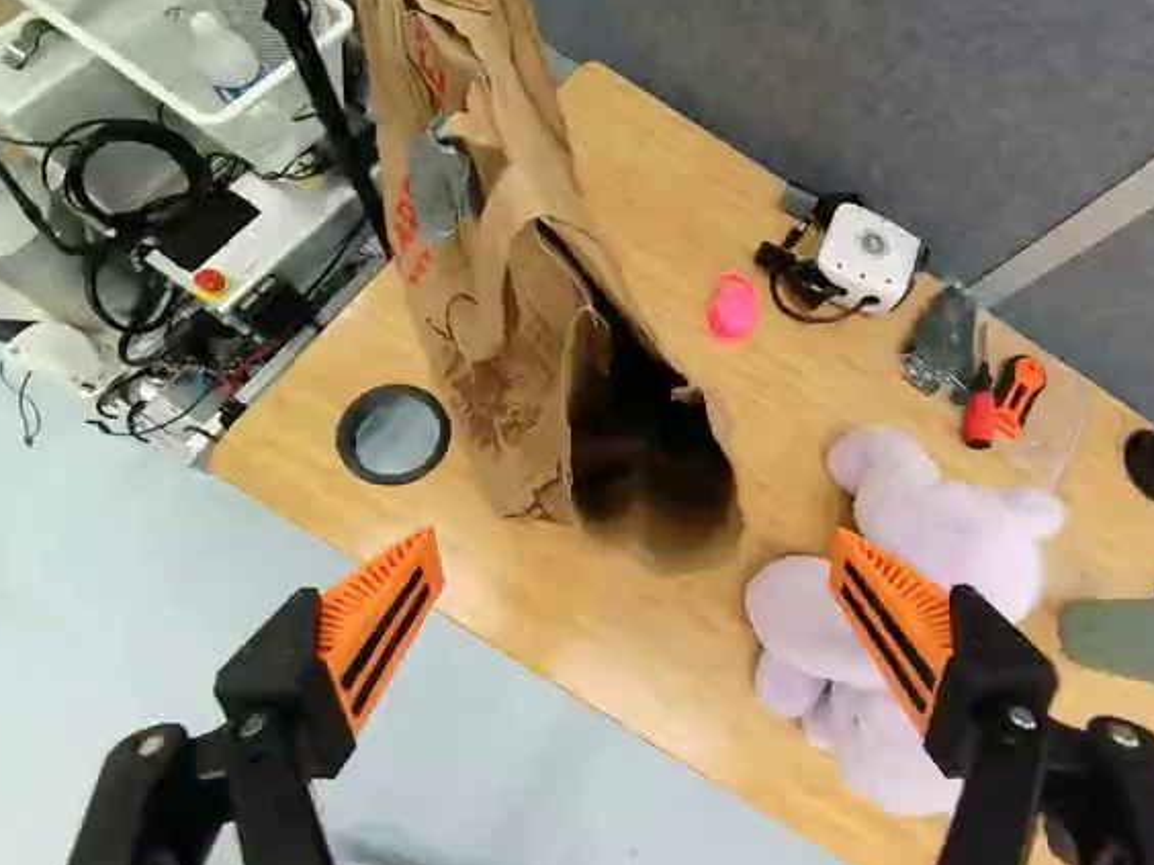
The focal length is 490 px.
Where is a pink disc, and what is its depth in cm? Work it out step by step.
Position in the image: (735, 305)
Edges: (708, 306), (760, 306)
Size in the image = 760 - 708 = 52 px
True size ~ 5.5 cm
Distance from the camera = focal length * true size / size in the image = 490 * 5.5 / 52 = 51.8 cm
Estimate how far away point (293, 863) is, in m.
0.080
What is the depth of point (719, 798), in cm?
106.3
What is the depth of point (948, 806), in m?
0.294
